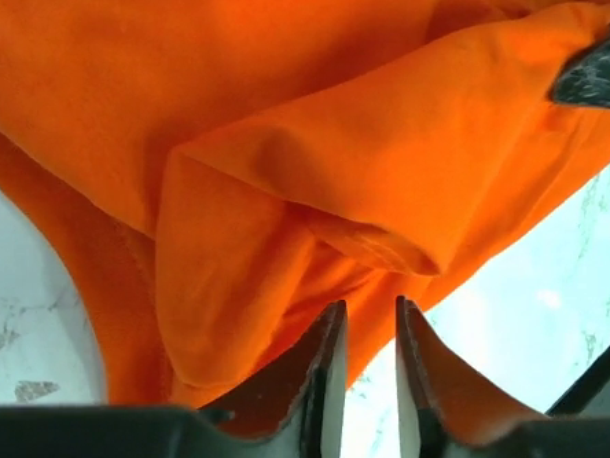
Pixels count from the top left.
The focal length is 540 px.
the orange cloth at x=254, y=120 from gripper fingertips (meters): 0.060
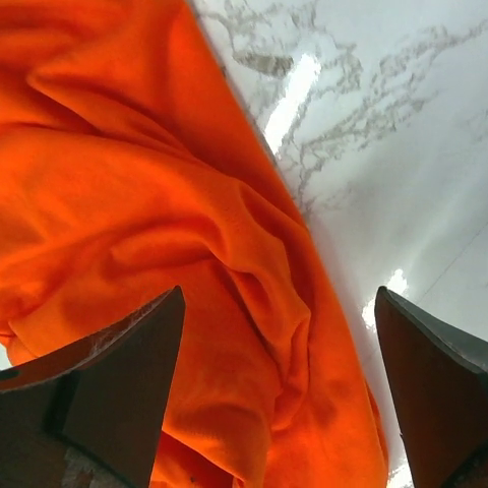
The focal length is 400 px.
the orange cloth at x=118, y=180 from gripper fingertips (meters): 0.086
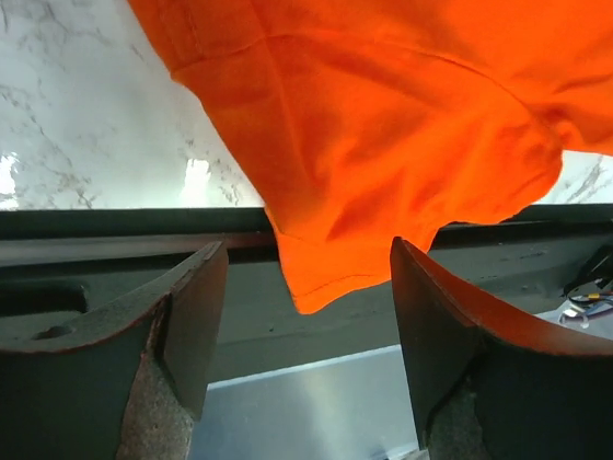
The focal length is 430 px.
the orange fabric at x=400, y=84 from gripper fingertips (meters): 0.073
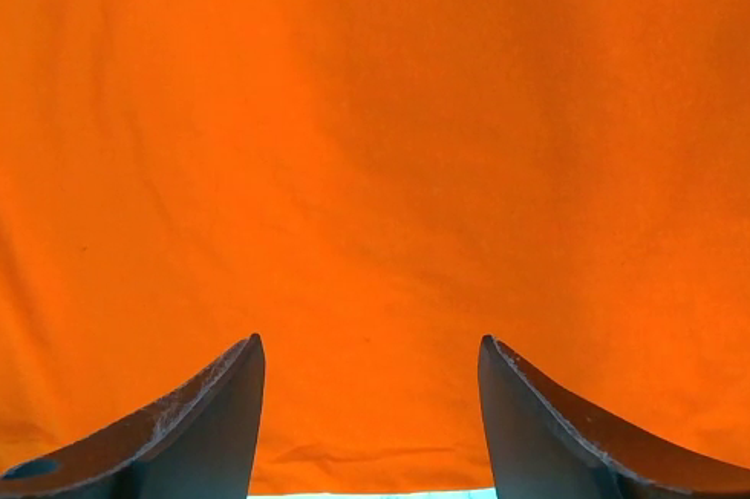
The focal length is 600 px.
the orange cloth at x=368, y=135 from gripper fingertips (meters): 0.163
